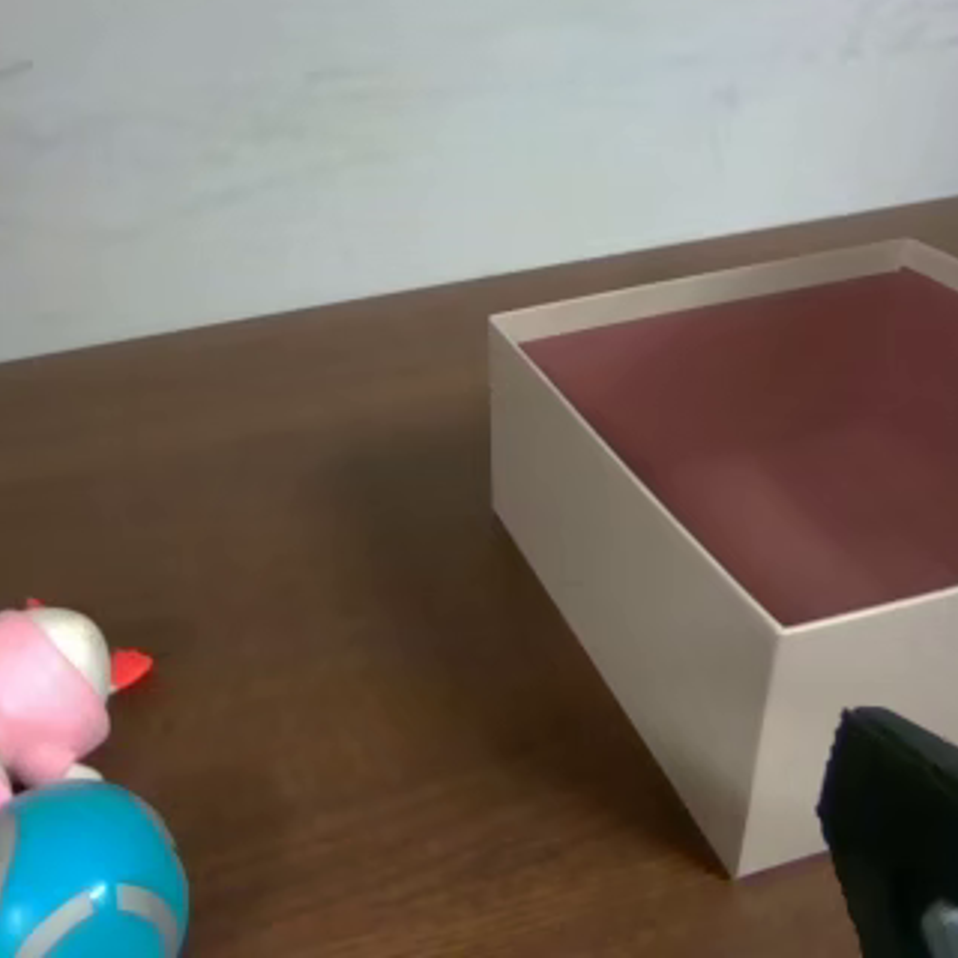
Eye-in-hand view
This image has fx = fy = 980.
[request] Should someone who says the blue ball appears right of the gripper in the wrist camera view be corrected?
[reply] yes
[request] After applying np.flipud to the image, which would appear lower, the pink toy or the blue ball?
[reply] the pink toy
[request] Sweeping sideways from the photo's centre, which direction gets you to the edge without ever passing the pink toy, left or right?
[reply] right
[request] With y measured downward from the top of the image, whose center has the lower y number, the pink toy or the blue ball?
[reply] the pink toy
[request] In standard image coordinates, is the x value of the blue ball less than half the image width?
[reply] yes
